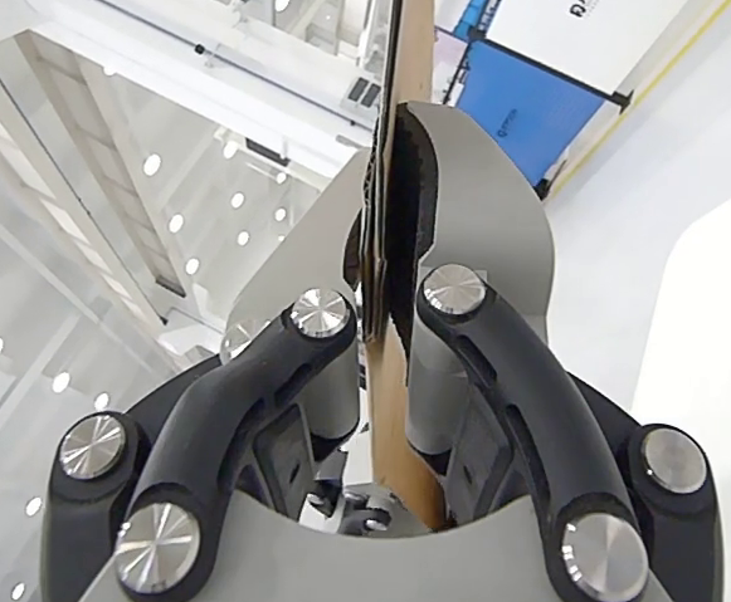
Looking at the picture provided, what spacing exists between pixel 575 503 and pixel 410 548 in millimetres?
18

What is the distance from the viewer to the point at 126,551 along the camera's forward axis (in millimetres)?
67

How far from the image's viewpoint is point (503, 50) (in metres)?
3.586

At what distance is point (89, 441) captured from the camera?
0.083 m

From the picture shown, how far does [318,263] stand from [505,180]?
1.41 inches

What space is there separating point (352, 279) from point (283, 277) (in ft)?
0.038

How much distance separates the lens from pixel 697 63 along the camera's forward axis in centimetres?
279.3

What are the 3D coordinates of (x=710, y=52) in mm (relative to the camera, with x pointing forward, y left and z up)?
(2681, -1703, 1182)

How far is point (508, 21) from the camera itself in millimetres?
3444

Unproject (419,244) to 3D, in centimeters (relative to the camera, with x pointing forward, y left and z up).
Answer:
(10.5, -0.8, 0.9)

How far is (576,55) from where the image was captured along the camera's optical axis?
11.360ft

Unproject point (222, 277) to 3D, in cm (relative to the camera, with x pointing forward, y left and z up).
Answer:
(661.0, 155.2, 24.2)

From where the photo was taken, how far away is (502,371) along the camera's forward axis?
0.081 metres

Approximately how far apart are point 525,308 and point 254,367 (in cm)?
4.1

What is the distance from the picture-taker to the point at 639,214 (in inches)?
110.92

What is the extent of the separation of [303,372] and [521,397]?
0.028 m

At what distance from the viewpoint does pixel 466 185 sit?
0.343ft
